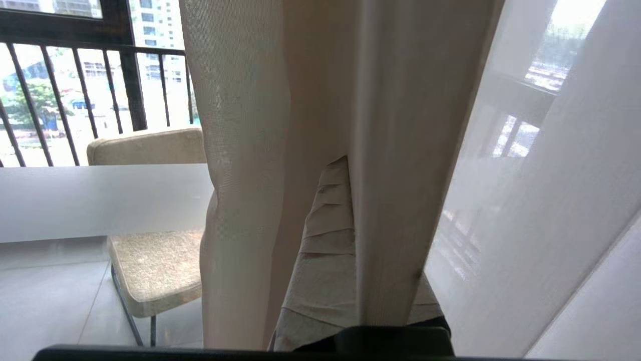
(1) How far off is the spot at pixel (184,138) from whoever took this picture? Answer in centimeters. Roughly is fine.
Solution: Roughly 149 centimeters.
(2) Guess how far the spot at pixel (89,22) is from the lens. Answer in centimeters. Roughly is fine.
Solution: The camera is 149 centimeters from the spot at pixel (89,22).
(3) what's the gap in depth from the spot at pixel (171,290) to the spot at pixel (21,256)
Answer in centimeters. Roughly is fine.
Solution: Something like 50 centimeters.
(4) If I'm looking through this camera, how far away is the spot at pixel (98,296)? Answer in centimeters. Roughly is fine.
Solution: 155 centimeters.
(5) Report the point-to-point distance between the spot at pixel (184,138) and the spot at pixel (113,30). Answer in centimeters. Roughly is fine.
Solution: My estimate is 64 centimeters.
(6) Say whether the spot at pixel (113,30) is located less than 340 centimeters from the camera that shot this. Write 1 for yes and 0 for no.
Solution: 1
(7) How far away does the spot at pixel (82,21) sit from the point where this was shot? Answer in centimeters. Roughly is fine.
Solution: Somewhere near 148 centimeters.
